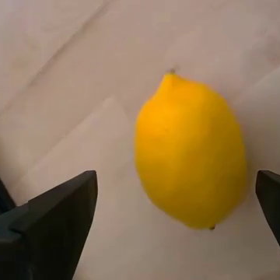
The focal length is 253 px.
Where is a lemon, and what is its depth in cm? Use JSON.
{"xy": [190, 151], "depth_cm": 9.4}
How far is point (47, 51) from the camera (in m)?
0.16
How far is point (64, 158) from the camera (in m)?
0.17
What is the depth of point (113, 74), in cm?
15.2
